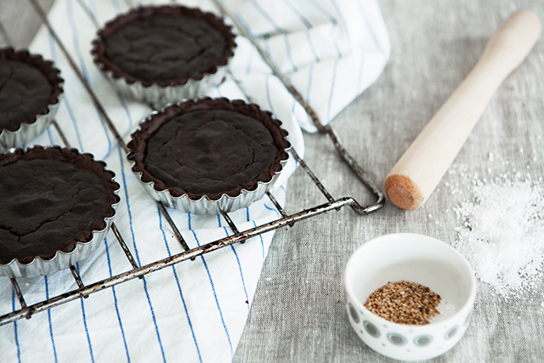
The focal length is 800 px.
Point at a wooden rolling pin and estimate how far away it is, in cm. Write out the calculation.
Location: (460, 114)
Opposite edges: (395, 204), (533, 14)
Apparent span = √((533 - 395)² + (204 - 14)²) = 235 px
Real span ≈ 16.7 cm
Depth = focal length · real span / apparent span = 800 · 16.7 / 235 = 56.9 cm
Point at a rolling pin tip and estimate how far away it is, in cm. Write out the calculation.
Location: (403, 192)
Opposite edges: (386, 178), (420, 206)
Apparent span = √((420 - 386)² + (206 - 178)²) = 44 px
Real span ≈ 2.9 cm
Depth = focal length · real span / apparent span = 800 · 2.9 / 44 = 52.7 cm
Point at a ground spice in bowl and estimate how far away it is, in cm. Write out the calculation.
Location: (404, 303)
Opposite edges: (366, 300), (438, 305)
Apparent span = √((438 - 366)² + (305 - 300)²) = 72 px
Real span ≈ 4.2 cm
Depth = focal length · real span / apparent span = 800 · 4.2 / 72 = 46.7 cm
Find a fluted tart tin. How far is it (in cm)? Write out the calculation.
Location: (209, 154)
Opposite edges: (129, 159), (287, 150)
Apparent span = √((287 - 129)² + (159 - 150)²) = 158 px
Real span ≈ 10.6 cm
Depth = focal length · real span / apparent span = 800 · 10.6 / 158 = 53.7 cm
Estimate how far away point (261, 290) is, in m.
0.506
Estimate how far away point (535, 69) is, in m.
0.667
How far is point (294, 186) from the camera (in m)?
0.571
